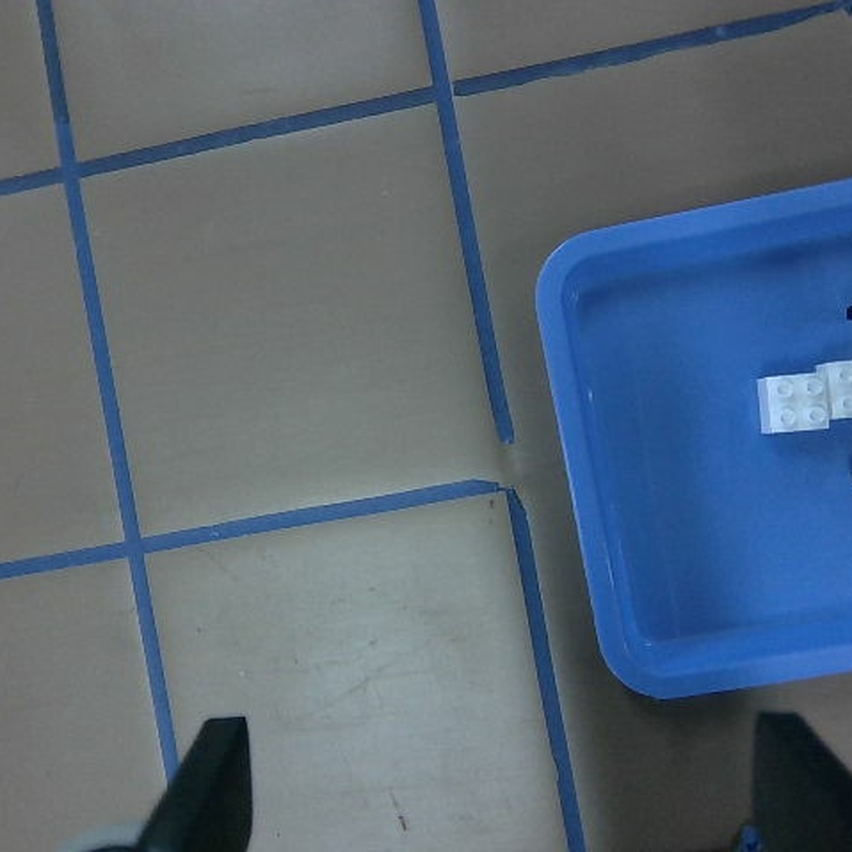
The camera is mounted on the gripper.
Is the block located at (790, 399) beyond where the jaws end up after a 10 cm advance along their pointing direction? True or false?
true
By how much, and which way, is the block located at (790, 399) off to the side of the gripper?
18.5 cm to the right to line up with the block located at (790, 399).
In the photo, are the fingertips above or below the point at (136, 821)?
The fingertips appear above the point at (136, 821) in the photo.
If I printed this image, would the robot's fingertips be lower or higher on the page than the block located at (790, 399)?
The robot's fingertips are lower in the image.
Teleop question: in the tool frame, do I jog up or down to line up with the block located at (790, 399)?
In the tool frame, the vertical direction toward the block located at (790, 399) is up.
